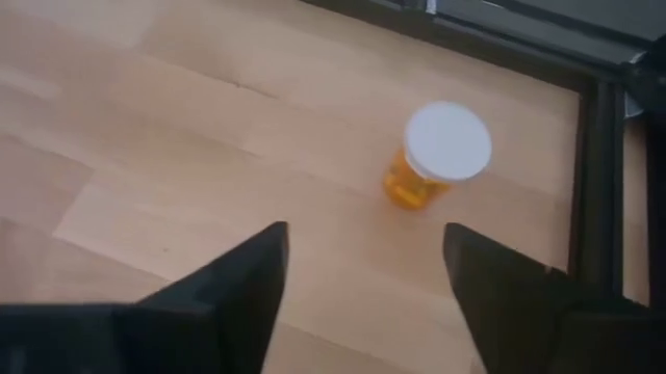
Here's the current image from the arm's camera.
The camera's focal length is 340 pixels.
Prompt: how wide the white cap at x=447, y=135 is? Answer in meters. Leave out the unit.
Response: 0.047

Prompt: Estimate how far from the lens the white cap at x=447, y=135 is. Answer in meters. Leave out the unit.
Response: 0.180

